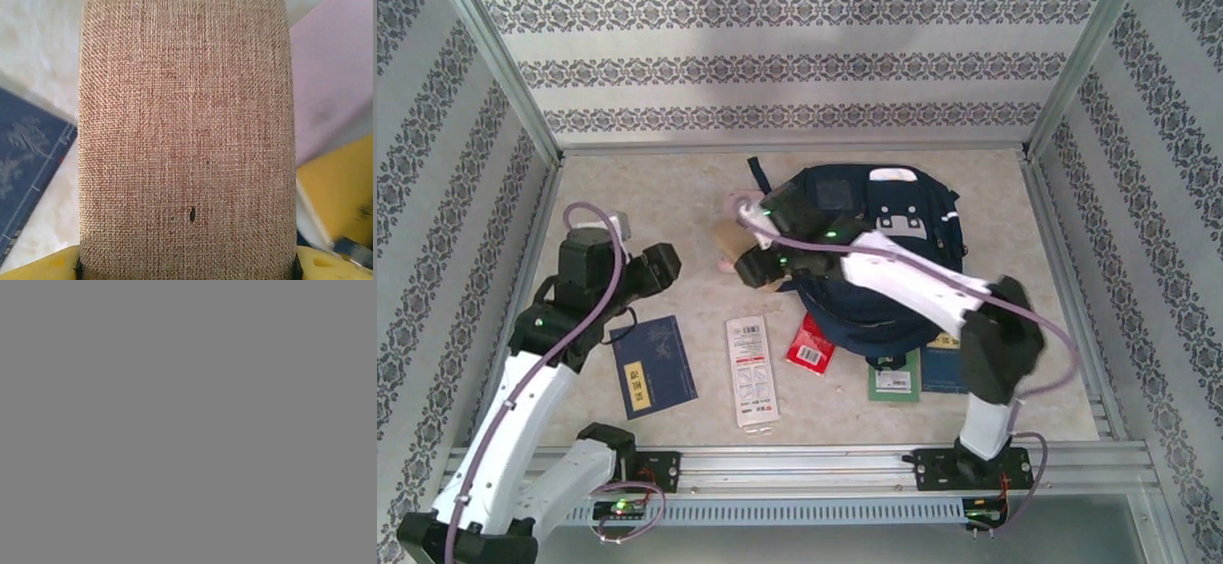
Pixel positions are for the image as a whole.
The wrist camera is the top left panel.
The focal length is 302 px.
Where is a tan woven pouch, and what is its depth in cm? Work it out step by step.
Position in the image: (188, 157)
Edge pixels: (79, 148), (294, 148)
Apparent size = 294 − 79 = 215 px
True size ≈ 5.6 cm
Depth = focal length × true size ÷ apparent size = 302 × 5.6 ÷ 215 = 7.9 cm
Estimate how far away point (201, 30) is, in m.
0.07
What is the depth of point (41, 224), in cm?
27.5
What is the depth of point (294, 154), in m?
0.08
